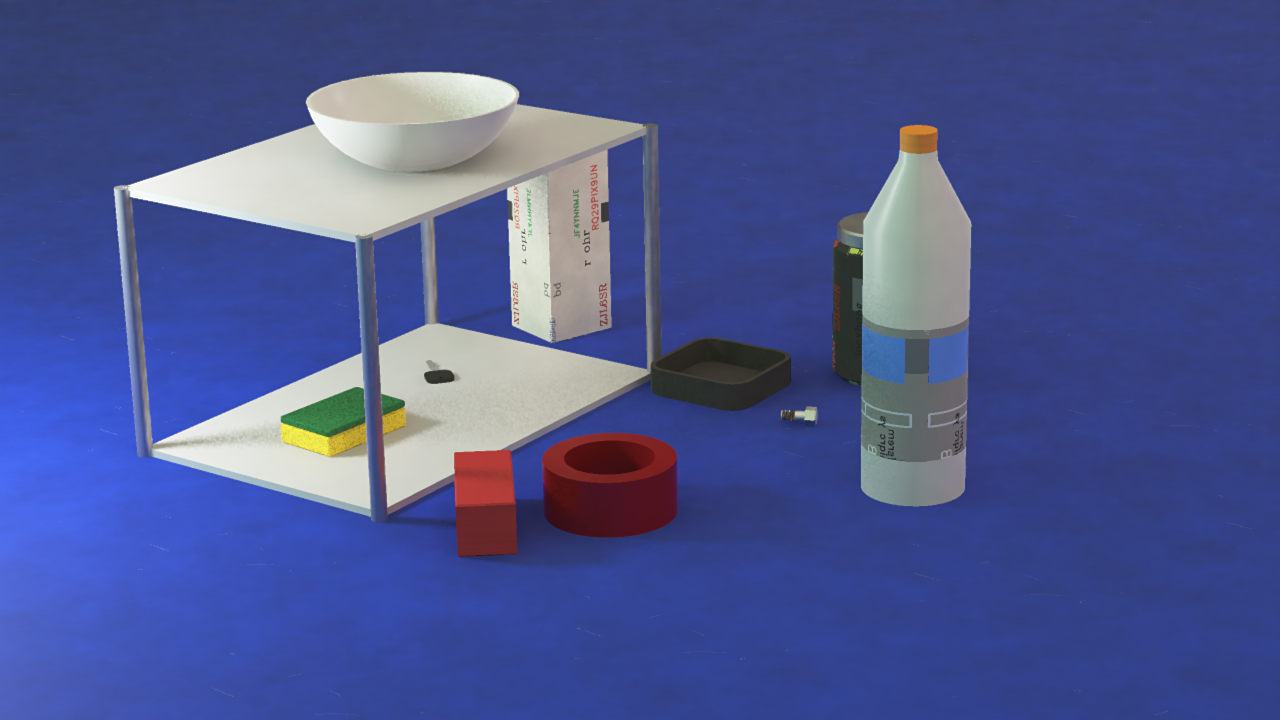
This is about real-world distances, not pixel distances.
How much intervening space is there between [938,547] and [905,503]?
88 millimetres

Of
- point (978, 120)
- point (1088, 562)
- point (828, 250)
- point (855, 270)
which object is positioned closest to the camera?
point (1088, 562)

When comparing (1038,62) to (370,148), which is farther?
(1038,62)

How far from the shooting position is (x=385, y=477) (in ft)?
7.29

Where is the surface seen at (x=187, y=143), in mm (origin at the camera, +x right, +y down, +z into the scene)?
(-568, -272, 3380)

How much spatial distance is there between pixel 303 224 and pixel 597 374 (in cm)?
43.7

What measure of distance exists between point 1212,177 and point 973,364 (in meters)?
0.72

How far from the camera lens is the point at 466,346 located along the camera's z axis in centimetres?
261.7

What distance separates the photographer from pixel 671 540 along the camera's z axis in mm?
2182

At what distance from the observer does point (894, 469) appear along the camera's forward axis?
2233 mm

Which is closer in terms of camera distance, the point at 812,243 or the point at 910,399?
the point at 910,399

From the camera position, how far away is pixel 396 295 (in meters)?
2.79

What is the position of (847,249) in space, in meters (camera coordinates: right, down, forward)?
(0.191, -0.102, 2.476)

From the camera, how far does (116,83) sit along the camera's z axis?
3.69m

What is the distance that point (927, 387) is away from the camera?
7.231 ft

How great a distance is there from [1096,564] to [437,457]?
585mm

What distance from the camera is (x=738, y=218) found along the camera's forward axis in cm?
302.9
